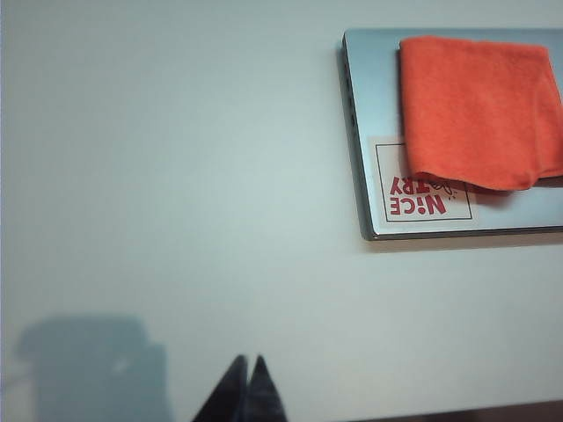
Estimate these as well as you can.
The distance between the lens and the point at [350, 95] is 16 in.
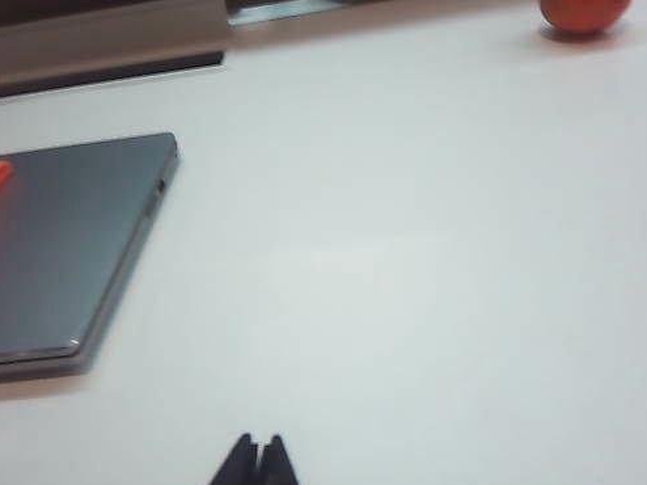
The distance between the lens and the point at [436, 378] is 10 in.
